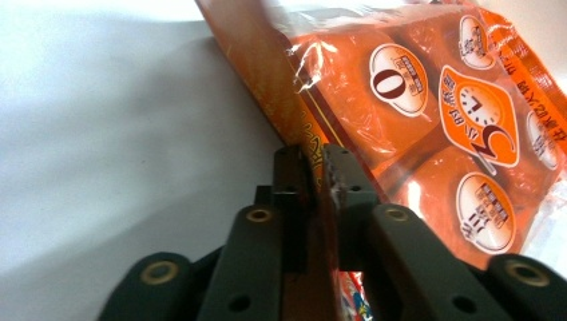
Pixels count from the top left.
Of the spot at pixel 345,256 and the spot at pixel 206,131, the one sitting further away is the spot at pixel 206,131.
The range from the camera to the spot at pixel 309,42 is 10.4 cm.
In the real scene, the spot at pixel 70,62 and the spot at pixel 309,42 are separated by 9.1 cm, point to point.
Checking the spot at pixel 506,46 against the spot at pixel 352,87, the farther from the camera turns out to be the spot at pixel 506,46.
The 3D distance between the spot at pixel 352,87 and the spot at pixel 506,46 comes to 13.8 cm.
The scene depth at the spot at pixel 407,165 is 12.0 cm.
Relative to the camera, the spot at pixel 70,62 sits at a depth of 11.0 cm.
